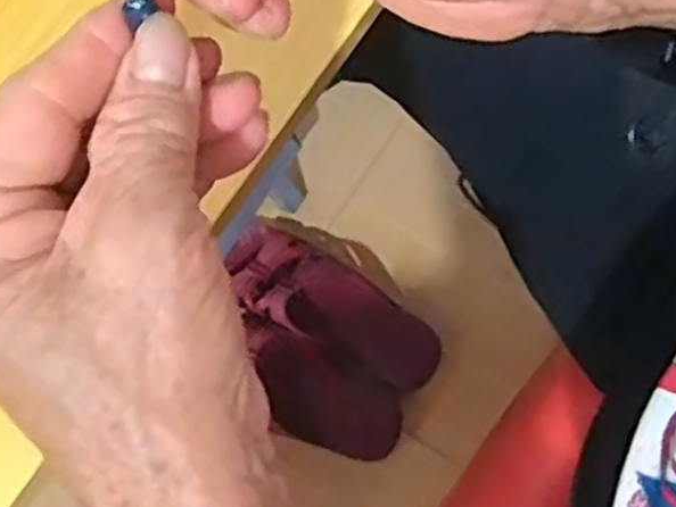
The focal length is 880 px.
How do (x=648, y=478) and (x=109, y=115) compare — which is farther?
(x=648, y=478)

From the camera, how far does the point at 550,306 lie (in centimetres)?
46.9

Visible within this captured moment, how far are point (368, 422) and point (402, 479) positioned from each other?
0.057 metres

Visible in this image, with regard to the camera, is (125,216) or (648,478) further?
(648,478)

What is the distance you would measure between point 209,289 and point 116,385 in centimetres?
2.7

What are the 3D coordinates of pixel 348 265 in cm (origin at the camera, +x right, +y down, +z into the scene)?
(0.9, 1.1, 80.1)

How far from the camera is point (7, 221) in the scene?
0.596 ft

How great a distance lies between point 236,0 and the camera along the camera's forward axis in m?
0.206

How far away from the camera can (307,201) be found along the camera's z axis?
0.845 m

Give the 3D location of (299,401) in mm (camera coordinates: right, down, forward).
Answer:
(-33, 126, 749)

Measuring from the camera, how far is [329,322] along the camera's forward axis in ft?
2.520

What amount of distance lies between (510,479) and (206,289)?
1.132ft

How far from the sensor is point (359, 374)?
2.515ft

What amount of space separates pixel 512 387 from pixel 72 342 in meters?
0.661

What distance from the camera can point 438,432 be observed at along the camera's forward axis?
0.773 metres

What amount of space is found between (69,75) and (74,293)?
0.052 m

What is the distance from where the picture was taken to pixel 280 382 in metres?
0.746

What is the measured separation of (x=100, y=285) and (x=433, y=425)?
24.82 inches

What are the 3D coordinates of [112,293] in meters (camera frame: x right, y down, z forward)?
(-0.045, 0.008, 0.174)

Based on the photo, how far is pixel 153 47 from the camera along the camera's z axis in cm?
19.9
